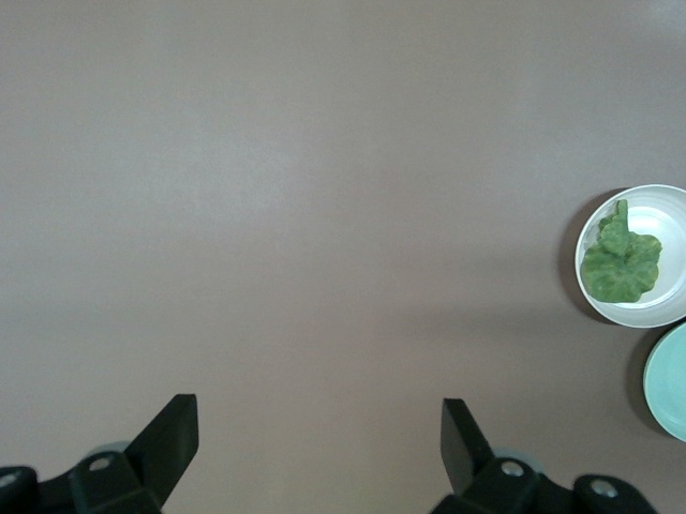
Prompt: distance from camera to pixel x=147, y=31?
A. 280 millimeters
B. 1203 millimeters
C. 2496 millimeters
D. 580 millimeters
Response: D

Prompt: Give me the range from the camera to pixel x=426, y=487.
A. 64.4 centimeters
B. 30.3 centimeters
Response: A

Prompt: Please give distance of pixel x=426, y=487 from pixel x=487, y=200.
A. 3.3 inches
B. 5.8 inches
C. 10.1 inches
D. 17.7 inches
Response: D

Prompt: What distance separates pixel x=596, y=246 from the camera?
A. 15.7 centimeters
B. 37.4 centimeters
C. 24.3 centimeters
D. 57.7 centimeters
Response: D

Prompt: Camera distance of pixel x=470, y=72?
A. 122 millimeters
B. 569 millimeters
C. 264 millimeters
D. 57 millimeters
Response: B

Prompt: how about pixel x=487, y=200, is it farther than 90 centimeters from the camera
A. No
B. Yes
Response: A

